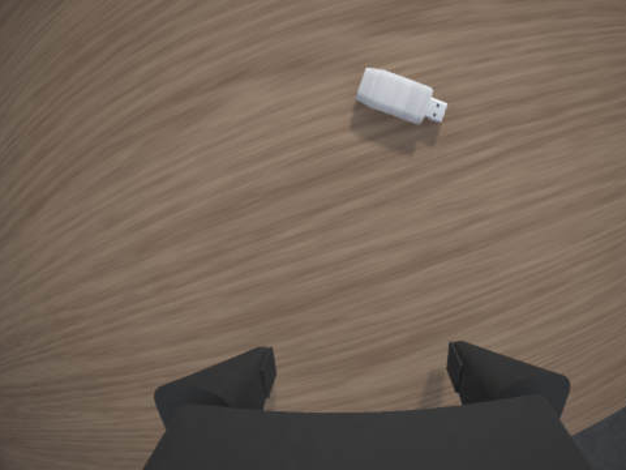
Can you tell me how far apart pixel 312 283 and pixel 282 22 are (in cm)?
10.3

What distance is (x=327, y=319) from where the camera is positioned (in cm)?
14.4

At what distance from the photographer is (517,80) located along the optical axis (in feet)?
0.356

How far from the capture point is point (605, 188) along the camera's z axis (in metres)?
0.114

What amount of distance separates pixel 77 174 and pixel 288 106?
0.353 ft

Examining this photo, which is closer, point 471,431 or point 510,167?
point 471,431

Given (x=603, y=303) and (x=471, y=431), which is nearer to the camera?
(x=471, y=431)

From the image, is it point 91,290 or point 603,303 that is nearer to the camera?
point 603,303

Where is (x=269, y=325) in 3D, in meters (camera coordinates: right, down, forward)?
(-0.020, 0.039, 0.148)

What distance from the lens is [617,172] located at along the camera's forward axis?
0.111 metres

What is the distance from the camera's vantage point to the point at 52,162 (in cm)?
14.0

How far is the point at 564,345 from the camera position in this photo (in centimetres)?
13.6

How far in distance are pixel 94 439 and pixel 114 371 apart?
3.75 inches

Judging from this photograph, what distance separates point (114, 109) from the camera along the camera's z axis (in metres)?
0.130

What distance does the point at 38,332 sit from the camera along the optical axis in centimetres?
17.4

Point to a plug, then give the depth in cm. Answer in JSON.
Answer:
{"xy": [399, 97], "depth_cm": 11.0}

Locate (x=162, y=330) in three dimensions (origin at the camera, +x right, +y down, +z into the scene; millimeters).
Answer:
(-75, 46, 157)

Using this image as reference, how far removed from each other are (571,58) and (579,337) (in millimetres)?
135
